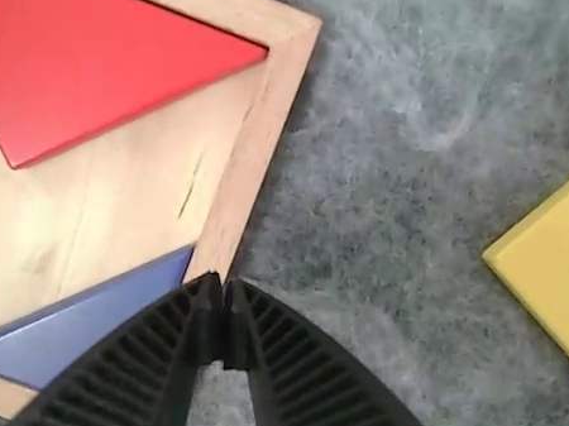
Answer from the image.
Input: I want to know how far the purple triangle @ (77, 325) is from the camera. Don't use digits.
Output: One hundred forty-nine millimetres.
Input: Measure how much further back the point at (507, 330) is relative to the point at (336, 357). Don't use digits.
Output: Fifty-five millimetres.
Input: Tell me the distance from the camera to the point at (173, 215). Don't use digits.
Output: One hundred fifty millimetres.
